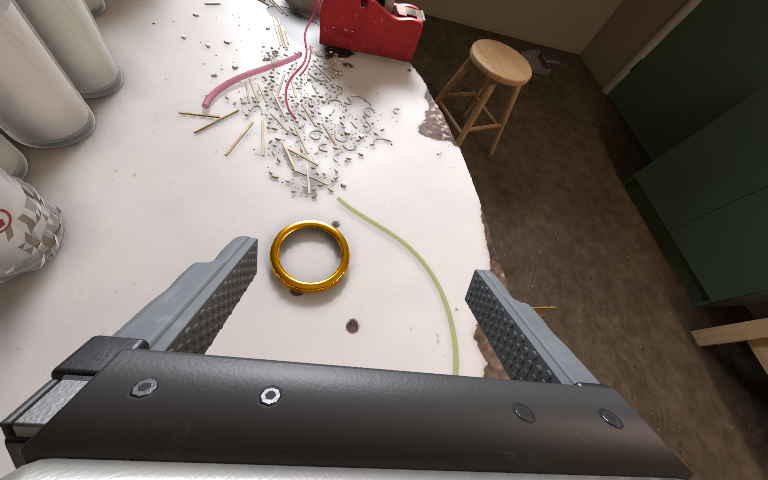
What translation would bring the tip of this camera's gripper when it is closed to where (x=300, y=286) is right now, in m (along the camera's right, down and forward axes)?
(-0.079, 0.032, 0.151)

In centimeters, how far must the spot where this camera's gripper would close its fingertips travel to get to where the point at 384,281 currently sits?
19.1

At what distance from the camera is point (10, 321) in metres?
0.24

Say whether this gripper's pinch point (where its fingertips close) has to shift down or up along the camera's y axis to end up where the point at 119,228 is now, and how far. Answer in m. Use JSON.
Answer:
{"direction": "up", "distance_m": 0.028}

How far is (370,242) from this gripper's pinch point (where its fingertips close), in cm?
20.8

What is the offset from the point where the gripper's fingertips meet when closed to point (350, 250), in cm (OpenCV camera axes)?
(-3.2, -0.4, 19.6)

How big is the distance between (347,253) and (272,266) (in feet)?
0.27

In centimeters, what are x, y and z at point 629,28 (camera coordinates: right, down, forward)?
(189.4, -163.2, 224.9)

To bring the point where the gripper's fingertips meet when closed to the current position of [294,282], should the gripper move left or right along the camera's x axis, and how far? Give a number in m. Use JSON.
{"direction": "left", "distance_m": 0.085}

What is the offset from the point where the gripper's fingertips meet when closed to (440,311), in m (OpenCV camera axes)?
(0.074, 0.067, 0.188)

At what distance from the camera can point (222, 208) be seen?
0.33 metres

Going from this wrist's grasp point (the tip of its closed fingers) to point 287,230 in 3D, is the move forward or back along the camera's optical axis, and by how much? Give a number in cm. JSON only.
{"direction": "forward", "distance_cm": 17.6}

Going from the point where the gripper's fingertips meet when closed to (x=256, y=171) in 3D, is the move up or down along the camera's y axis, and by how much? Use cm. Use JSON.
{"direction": "up", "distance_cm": 10.2}

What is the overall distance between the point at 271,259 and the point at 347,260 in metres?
0.08

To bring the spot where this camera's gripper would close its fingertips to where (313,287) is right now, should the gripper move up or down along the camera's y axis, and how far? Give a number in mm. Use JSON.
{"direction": "down", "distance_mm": 34}

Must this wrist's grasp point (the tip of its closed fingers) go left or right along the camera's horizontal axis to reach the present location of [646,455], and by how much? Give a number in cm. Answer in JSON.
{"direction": "right", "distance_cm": 5.9}

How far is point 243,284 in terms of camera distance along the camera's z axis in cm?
12.8

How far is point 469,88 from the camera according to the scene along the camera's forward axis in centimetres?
192.7

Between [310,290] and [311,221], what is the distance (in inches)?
3.28

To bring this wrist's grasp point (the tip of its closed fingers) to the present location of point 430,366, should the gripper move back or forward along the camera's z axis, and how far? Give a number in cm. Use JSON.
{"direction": "forward", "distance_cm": 15.6}
